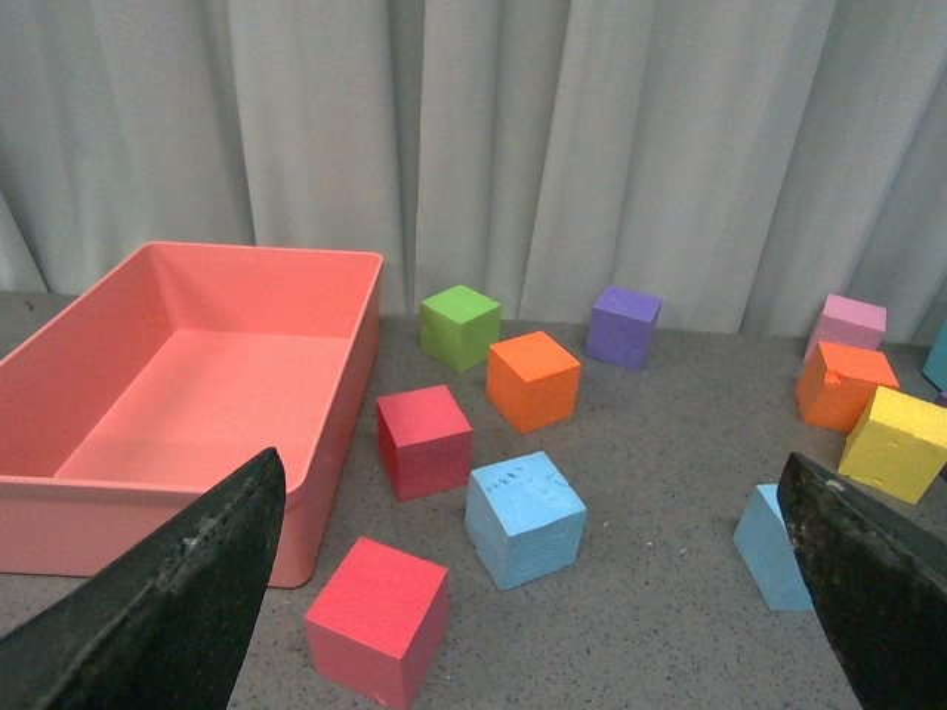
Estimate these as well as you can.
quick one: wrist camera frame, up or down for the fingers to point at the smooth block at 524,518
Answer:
Down
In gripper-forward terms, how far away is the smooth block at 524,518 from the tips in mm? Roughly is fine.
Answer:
~199 millimeters
